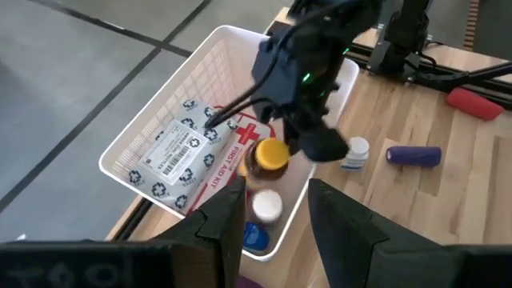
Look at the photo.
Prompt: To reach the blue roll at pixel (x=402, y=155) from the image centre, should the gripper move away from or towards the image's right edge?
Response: Towards.

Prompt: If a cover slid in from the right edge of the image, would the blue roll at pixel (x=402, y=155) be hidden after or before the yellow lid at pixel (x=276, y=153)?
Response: Before.

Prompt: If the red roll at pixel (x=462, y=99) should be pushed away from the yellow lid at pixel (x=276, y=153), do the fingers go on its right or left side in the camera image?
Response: Left.

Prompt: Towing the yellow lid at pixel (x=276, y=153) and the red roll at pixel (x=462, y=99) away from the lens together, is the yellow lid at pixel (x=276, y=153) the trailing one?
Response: Yes.

